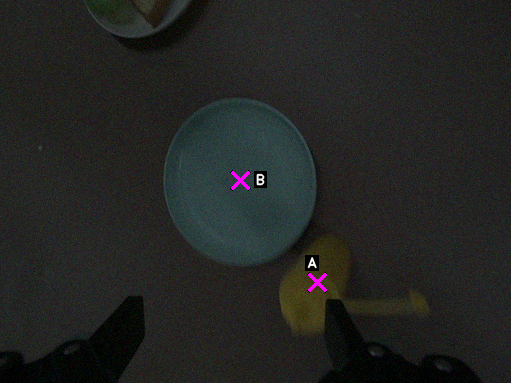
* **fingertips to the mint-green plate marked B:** 9.4 inches.
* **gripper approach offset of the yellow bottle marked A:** 2.5 inches.
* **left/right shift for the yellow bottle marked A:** Right 2.2 inches.
